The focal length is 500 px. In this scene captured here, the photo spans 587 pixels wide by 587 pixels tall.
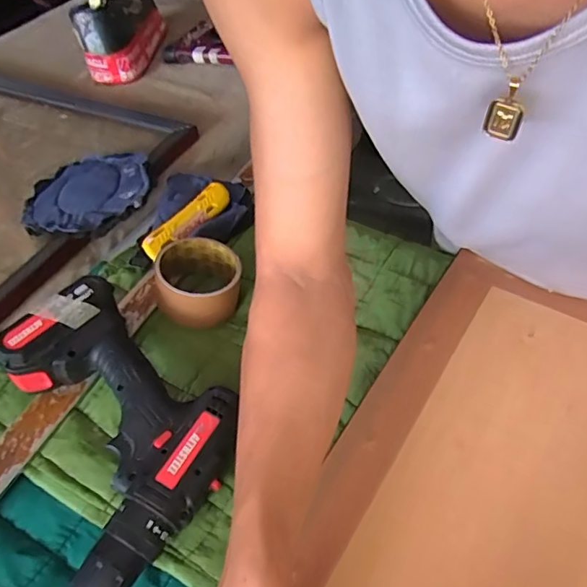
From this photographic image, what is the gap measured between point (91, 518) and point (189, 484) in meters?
0.090

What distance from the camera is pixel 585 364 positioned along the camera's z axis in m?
0.445

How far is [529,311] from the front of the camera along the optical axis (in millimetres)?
488

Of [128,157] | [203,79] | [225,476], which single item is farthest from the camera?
[203,79]

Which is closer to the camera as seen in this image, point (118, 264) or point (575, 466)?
point (575, 466)

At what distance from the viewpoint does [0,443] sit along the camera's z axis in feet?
1.430

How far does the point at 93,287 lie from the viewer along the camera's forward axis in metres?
0.452

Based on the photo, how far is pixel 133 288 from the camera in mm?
547

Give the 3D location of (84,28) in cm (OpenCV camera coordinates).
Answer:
(-32.1, -40.8, 81.0)

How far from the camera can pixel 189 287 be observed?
565 mm

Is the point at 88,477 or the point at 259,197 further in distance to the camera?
the point at 88,477

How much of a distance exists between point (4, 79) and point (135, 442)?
0.865m

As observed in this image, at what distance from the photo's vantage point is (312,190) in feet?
1.015

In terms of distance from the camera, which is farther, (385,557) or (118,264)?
(118,264)

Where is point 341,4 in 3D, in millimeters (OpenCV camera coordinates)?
(21, -127, 227)

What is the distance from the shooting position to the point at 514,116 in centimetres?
20.7

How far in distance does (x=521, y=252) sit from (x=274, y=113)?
0.216m

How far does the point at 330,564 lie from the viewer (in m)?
0.352

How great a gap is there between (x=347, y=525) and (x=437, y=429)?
0.365ft

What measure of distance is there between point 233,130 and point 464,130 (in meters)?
0.569

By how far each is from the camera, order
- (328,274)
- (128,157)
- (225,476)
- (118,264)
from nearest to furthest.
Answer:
1. (328,274)
2. (225,476)
3. (118,264)
4. (128,157)

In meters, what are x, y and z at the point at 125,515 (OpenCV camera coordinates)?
(-0.121, 0.161, 0.360)

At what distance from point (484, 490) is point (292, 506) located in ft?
0.590
